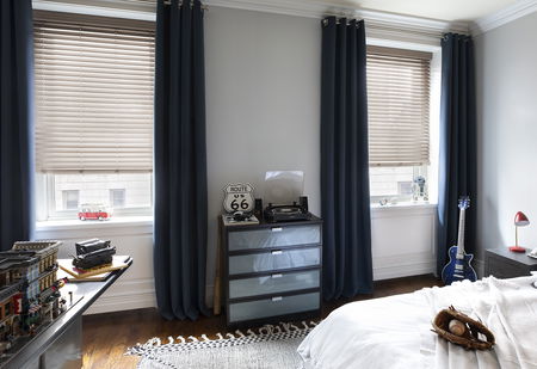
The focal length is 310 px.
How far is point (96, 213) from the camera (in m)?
2.523
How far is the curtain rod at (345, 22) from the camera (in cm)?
276.2
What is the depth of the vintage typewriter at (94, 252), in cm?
150.6
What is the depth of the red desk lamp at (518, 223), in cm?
251.8
